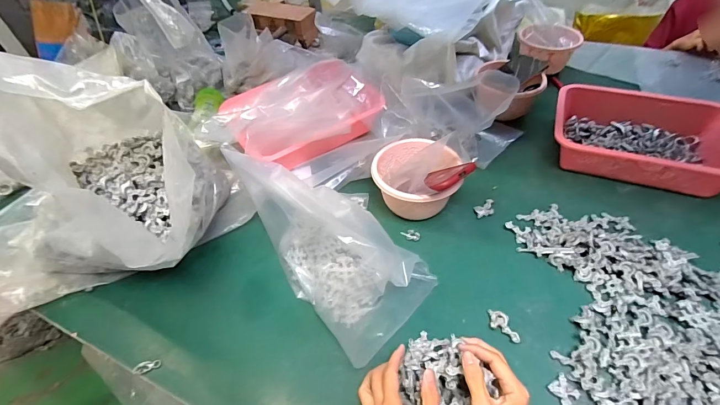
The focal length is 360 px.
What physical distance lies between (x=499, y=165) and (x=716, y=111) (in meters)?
0.41

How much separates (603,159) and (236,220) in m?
0.70

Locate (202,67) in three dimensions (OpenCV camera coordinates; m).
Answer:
(-0.407, -0.351, 0.926)

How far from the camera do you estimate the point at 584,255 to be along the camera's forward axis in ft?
1.77

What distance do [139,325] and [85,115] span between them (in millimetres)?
401

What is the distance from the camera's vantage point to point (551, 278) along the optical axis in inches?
21.11

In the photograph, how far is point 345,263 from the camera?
0.53 meters

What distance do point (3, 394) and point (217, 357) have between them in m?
1.23

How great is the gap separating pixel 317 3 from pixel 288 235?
3.010 feet

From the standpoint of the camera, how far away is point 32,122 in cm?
45.2

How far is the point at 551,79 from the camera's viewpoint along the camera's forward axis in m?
0.94

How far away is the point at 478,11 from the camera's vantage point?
80.3 cm

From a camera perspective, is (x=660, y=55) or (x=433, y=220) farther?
(x=660, y=55)

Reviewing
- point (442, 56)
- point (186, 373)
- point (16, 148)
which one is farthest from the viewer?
point (442, 56)

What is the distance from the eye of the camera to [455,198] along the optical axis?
0.66 metres

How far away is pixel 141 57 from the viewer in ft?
2.58

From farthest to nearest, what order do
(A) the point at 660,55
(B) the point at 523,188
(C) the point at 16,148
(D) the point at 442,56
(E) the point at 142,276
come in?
(A) the point at 660,55 > (D) the point at 442,56 > (B) the point at 523,188 > (E) the point at 142,276 > (C) the point at 16,148

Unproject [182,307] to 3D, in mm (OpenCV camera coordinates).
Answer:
(-265, 156, 535)

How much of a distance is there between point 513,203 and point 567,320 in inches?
8.75

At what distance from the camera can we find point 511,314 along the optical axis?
502 millimetres

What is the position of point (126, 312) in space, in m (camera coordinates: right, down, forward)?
(-0.346, 0.162, 0.529)

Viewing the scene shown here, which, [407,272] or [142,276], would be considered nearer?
[407,272]
